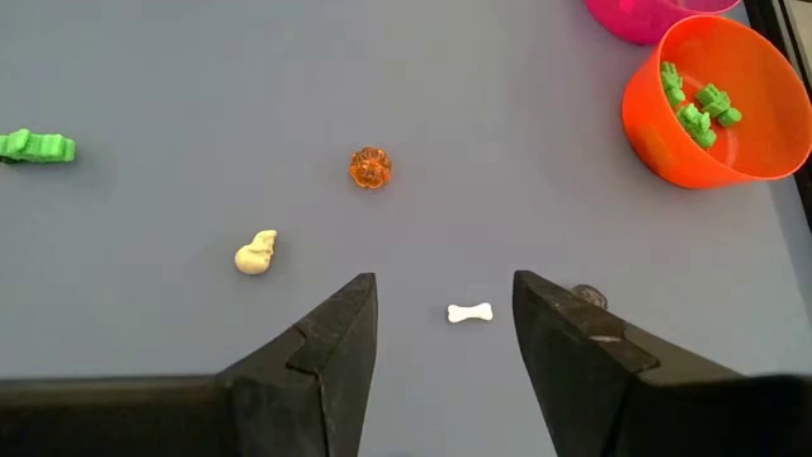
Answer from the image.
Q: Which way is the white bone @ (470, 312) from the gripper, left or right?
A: right
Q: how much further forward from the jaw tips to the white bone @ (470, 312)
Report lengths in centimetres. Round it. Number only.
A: 10
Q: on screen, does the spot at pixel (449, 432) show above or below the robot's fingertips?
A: below
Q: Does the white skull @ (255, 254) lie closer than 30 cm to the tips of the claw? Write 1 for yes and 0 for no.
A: 1
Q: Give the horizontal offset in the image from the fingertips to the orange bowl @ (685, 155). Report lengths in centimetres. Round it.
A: right: 16
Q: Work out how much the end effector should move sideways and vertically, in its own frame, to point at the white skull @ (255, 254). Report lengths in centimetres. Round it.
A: left: 8; down: 3
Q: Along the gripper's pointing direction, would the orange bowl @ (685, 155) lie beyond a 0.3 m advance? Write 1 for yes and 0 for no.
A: 0
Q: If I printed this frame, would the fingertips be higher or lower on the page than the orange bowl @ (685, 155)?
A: lower
